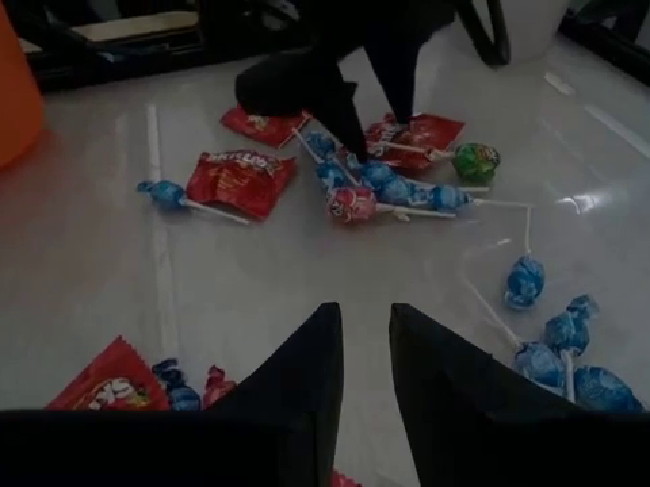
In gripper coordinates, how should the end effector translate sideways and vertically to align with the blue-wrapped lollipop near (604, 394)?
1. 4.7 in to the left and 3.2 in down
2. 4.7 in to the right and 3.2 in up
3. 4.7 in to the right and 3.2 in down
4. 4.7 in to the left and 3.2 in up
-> 3.
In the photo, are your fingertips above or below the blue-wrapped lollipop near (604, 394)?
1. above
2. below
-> 1.
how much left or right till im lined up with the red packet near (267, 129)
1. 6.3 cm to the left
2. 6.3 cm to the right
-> 1.
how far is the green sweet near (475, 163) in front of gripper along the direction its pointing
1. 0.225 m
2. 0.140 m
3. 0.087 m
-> 1.
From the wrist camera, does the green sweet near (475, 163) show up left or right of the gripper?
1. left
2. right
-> 2.
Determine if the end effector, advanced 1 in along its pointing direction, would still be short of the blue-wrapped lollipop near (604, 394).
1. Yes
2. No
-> 1.
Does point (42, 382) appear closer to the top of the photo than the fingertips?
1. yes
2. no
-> 2.
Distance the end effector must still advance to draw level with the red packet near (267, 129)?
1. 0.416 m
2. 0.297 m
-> 2.
